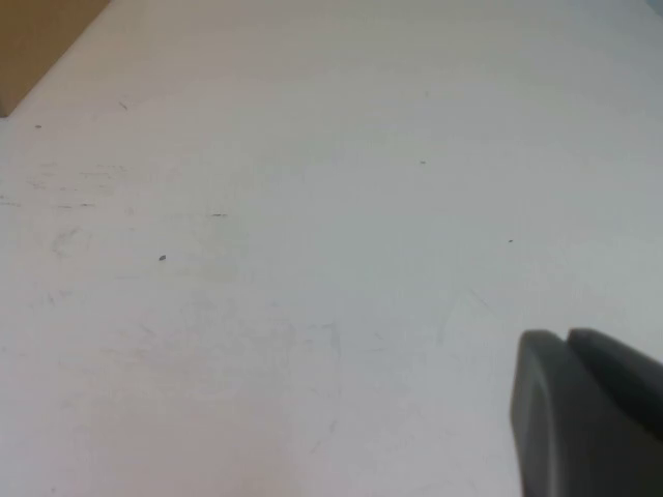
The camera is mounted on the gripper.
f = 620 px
Input: Find the depth of the surface at [127, 206]. (Unit: inches) Just the number.
Output: 15.1
Input: What depth would a depth sensor at the camera report for the surface at [457, 480]? (Unit: inches) Just the number.
Output: 9.8
Input: Which is the more distant of the surface at [221, 404] and the surface at [67, 52]?
Output: surface at [67, 52]
Input: Is the surface at [28, 342] less than 5.8 in out from the lens? (yes/no)
Output: no
